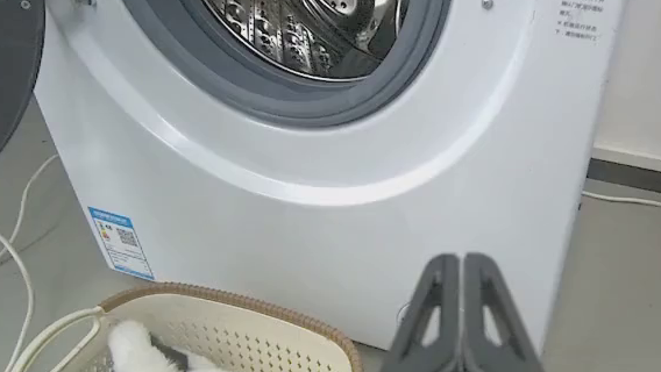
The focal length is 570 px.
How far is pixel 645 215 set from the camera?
0.926m

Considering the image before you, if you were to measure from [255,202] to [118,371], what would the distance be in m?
0.213

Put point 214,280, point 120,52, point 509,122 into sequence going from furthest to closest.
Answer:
point 214,280 → point 120,52 → point 509,122

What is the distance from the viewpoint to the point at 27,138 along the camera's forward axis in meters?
1.302

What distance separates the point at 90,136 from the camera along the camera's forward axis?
0.720m

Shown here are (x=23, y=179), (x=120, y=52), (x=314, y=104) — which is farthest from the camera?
(x=23, y=179)

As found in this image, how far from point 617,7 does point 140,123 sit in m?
0.495

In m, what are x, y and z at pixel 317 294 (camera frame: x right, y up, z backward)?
(-0.015, -0.130, -0.691)

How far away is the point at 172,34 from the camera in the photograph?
61.0cm

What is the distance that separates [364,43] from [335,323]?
453mm

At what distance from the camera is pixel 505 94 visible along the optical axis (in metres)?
0.447

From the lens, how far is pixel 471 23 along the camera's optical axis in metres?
0.449

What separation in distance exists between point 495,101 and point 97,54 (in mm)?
424

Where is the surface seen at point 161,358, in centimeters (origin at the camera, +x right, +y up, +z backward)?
(-16.4, -17.1, -59.2)

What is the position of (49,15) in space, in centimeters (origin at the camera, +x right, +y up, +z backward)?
(-27.4, 16.8, -64.6)

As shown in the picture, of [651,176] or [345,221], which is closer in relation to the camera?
[345,221]

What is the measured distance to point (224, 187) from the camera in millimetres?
661

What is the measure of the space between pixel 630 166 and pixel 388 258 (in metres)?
0.618

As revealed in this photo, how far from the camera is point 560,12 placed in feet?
1.286

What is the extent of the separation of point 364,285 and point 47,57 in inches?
16.22

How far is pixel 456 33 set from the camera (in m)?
0.459

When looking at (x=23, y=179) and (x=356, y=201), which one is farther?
(x=23, y=179)

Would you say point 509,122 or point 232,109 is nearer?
point 509,122
